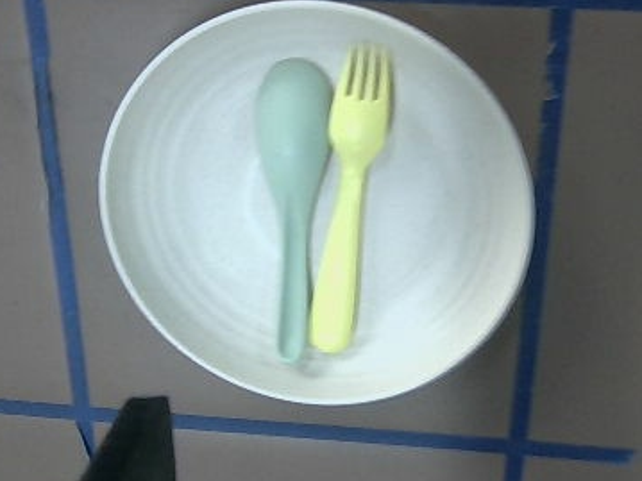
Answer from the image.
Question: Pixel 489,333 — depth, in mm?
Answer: 400 mm.

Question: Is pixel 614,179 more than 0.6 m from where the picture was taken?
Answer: No.

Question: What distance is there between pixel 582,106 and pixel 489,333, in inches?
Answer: 4.5 in.

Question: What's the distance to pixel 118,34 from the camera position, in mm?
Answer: 391 mm.

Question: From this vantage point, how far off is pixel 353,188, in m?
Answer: 0.392 m.

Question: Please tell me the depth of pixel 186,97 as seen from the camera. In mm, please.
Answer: 386 mm.

